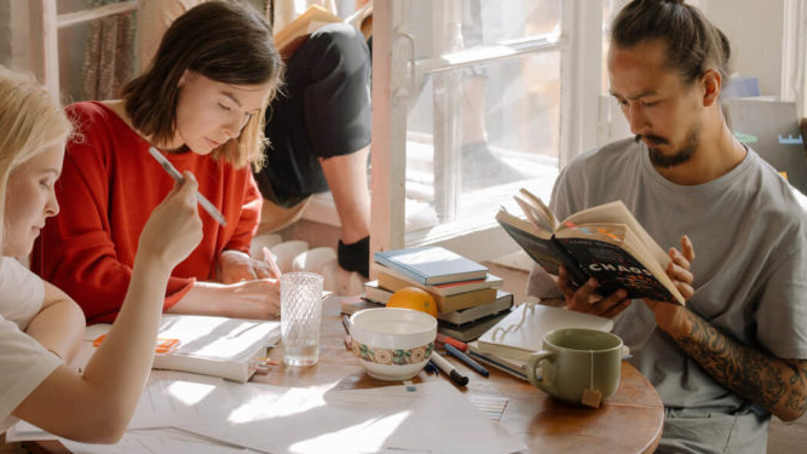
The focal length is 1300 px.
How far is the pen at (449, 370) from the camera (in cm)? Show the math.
Edges: (430, 355), (468, 386)
Physical size across the view ~ 7.1 cm
Apparent size = sqrt((468 - 430)**2 + (386 - 355)**2) = 49 px
Depth = focal length * physical size / apparent size = 1300 * 7.1 / 49 = 188.4 cm
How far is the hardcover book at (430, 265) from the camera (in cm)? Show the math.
Edges: (378, 265), (483, 265)
Physical size across the view ~ 17.6 cm
Apparent size = 483 - 378 = 105 px
Depth = focal length * physical size / apparent size = 1300 * 17.6 / 105 = 217.9 cm
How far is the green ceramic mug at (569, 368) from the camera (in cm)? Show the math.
Edges: (524, 367), (622, 367)
Physical size across the view ~ 13.4 cm
Apparent size = 622 - 524 = 98 px
Depth = focal length * physical size / apparent size = 1300 * 13.4 / 98 = 177.8 cm
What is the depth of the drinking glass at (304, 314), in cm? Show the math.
Edges: (301, 272), (301, 368)
Physical size across the view ~ 14.5 cm
Apparent size = 368 - 272 = 96 px
Depth = focal length * physical size / apparent size = 1300 * 14.5 / 96 = 196.4 cm
